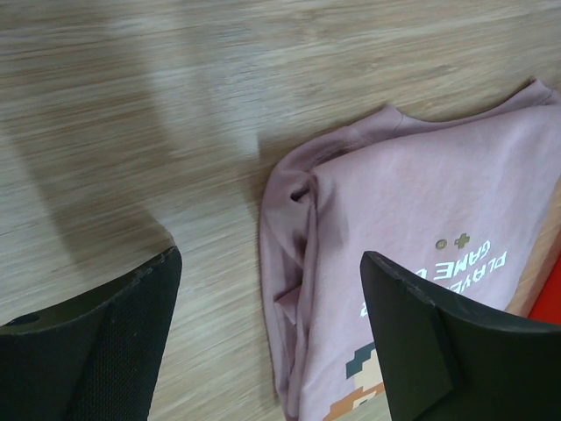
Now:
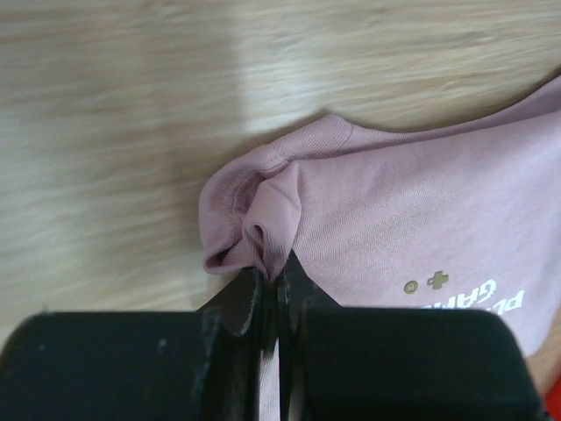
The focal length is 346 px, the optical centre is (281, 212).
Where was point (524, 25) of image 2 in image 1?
[477, 56]
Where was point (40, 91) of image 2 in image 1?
[140, 151]
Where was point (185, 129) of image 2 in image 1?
[242, 165]
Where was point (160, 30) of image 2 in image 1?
[227, 94]
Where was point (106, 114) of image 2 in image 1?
[186, 162]
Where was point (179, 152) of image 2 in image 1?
[237, 183]
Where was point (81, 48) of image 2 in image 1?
[171, 115]
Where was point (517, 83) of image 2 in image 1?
[476, 98]
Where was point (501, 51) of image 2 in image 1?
[463, 76]
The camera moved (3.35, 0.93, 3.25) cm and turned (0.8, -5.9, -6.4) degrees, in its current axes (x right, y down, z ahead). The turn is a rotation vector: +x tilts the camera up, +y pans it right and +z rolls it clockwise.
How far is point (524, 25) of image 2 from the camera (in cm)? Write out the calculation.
In image 1: (477, 56)
Lens distortion: small
Without the rotation = (477, 56) rotated by (-0.8, 5.9, 6.4) degrees = (543, 77)
Parallax in y = 77 - 25 = 52 px
Pixels from centre = 77 - 212 = -135 px
Depth = (focal length * move down - pixels from centre * move ahead) / parallax = (346 * 0.93 - (-135) * 3.25) / 52 = (321.78 - (-438.75)) / 52 = 760.53 / 52 = 14.6 cm
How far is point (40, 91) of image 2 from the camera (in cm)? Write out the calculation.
In image 1: (140, 151)
Lens distortion: small
Without the rotation = (140, 151) rotated by (-0.8, 5.9, 6.4) degrees = (187, 145)
Parallax in x = 187 - 40 = 147 px
Pixels from centre = 187 - 281 = -94 px
Depth = (focal length * move right - pixels from centre * move ahead) / parallax = (346 * 3.35 - (-94) * 3.25) / 147 = (1159.1 - (-305.5)) / 147 = 1464.6 / 147 = 10.0 cm
